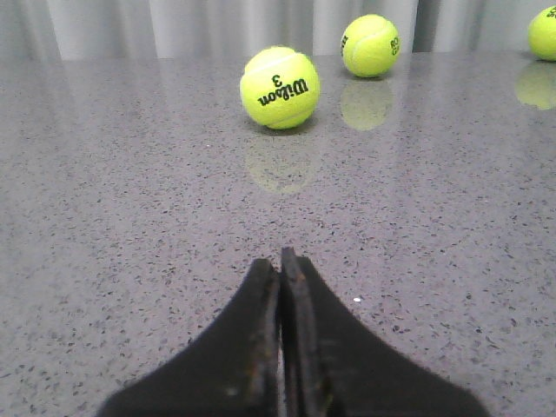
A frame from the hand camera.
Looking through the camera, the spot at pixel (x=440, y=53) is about 58 cm away.
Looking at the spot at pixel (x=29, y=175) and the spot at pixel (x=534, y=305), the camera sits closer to the spot at pixel (x=534, y=305).
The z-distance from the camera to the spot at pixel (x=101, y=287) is 20 cm.
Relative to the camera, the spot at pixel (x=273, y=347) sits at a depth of 8 cm.
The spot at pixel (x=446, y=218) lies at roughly 24 cm from the camera.
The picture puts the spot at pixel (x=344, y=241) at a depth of 22 cm.
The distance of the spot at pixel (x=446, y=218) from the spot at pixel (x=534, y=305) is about 7 cm.
